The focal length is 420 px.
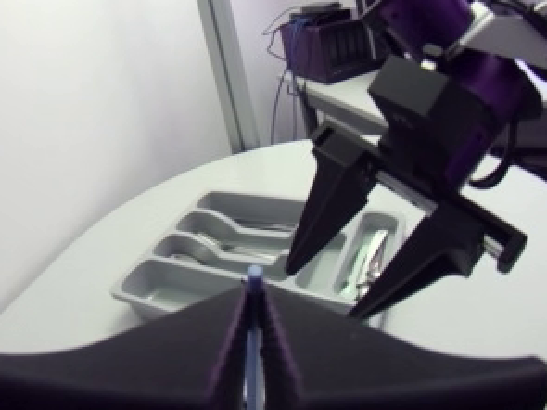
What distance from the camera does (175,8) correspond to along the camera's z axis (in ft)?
3.589

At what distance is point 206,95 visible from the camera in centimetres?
127.8

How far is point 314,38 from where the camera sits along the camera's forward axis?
1.266m

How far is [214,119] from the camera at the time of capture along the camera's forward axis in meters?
1.322

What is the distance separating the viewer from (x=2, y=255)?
25.72 inches

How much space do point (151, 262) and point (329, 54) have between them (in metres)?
0.966

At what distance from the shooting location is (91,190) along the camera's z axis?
868 mm

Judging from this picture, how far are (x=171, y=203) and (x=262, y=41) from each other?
3.300 ft

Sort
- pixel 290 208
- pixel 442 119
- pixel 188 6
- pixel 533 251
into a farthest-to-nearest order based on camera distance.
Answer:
1. pixel 188 6
2. pixel 290 208
3. pixel 533 251
4. pixel 442 119

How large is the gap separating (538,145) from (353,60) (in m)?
1.303

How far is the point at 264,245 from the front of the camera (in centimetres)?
66.7

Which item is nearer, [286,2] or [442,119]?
[442,119]

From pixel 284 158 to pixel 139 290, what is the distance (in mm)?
472

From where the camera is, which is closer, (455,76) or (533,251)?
(455,76)

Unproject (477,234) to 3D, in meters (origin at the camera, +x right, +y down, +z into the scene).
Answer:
(0.111, 0.017, 0.210)

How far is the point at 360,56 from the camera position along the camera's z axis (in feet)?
4.449

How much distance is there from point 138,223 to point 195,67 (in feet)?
1.977

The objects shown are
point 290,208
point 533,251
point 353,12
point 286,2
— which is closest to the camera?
point 533,251

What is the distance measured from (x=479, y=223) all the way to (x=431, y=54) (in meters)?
0.103

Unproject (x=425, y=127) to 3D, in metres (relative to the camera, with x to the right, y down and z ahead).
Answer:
(0.076, -0.038, 0.198)

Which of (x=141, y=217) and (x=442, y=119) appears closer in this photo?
(x=442, y=119)

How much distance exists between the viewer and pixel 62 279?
27.15 inches

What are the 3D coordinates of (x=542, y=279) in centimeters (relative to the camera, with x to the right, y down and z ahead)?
(37.2, 10.6, 49.1)
